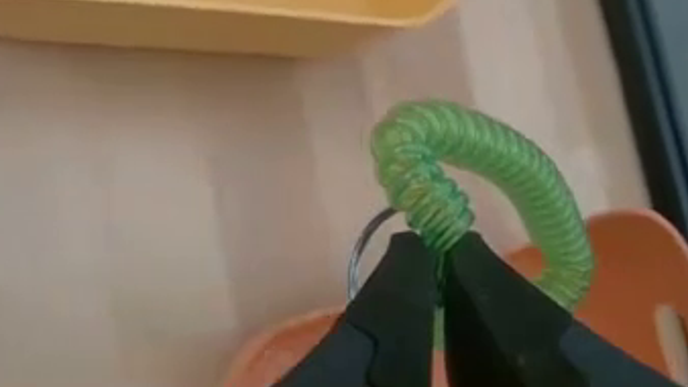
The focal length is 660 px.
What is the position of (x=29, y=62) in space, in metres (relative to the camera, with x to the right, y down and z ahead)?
(-0.127, -0.053, 0.267)

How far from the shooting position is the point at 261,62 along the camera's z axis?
30.2 cm

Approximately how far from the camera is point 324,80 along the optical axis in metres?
0.313

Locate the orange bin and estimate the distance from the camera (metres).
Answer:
(668, 308), 0.287 metres

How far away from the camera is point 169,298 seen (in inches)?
10.88

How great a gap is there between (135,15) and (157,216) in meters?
0.089

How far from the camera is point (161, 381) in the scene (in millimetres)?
272

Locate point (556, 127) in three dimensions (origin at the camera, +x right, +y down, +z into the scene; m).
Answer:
(0.117, -0.037, 0.359)

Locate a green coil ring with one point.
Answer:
(499, 178)

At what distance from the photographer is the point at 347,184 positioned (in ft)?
1.018

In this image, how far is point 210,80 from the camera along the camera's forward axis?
0.293 metres

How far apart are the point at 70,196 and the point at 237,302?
0.081 m

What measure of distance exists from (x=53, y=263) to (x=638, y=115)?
1.027 feet

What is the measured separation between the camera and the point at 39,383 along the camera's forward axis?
25.6cm

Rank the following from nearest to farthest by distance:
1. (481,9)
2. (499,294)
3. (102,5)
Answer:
(499,294) → (102,5) → (481,9)

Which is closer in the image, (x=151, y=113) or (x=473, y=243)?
(x=473, y=243)

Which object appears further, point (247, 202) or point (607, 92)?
point (607, 92)

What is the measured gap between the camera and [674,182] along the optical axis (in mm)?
361

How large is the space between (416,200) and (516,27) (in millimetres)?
275
